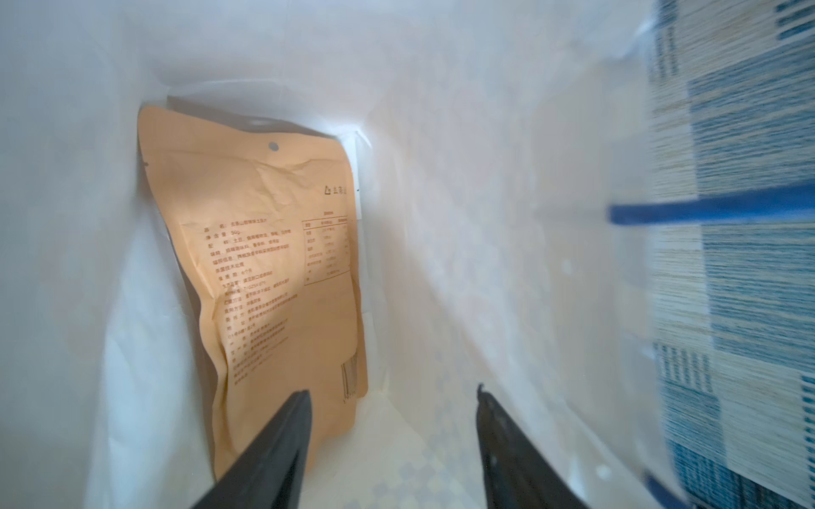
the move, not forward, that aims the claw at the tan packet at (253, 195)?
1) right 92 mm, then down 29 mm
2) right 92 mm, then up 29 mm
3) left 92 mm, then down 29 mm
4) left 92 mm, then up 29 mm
4

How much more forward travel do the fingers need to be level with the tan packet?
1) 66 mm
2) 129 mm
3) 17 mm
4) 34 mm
2

